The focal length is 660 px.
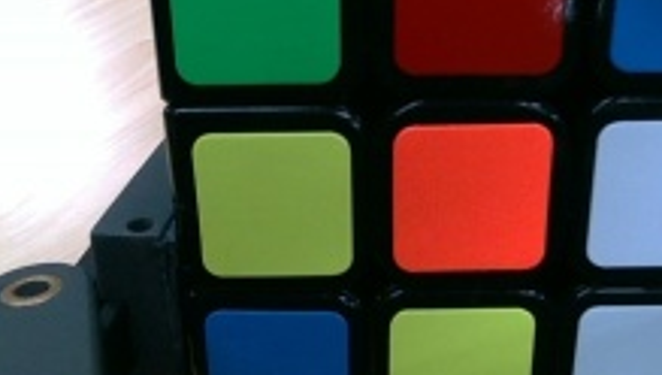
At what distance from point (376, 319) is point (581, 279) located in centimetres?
2.4

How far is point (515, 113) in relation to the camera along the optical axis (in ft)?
0.22

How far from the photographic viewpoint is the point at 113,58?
283mm

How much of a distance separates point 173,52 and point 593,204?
0.05 m

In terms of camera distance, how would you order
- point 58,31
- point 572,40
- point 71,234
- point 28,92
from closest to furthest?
point 572,40 → point 71,234 → point 28,92 → point 58,31

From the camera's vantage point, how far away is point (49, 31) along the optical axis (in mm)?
299

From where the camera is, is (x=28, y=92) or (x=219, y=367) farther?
(x=28, y=92)

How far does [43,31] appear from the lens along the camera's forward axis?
29.9 centimetres

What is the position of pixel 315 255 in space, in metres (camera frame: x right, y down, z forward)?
(-0.002, 0.008, 0.074)

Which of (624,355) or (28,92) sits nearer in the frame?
(624,355)

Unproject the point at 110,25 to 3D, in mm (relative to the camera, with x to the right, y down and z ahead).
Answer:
(-100, -74, 301)

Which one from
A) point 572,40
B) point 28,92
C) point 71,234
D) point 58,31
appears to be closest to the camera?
point 572,40

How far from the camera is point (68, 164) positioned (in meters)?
0.24

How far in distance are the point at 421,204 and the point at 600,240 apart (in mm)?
20

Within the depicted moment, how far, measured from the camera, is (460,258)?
0.07m

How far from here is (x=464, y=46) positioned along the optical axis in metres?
0.07

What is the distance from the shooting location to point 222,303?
7.8cm

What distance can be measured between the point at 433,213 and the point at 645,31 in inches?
1.11

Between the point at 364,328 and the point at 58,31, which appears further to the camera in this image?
the point at 58,31

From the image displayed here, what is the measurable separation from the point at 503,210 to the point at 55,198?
0.20 meters

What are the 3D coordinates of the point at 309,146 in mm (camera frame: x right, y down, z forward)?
(-2, -4, 70)

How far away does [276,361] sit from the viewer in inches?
3.11
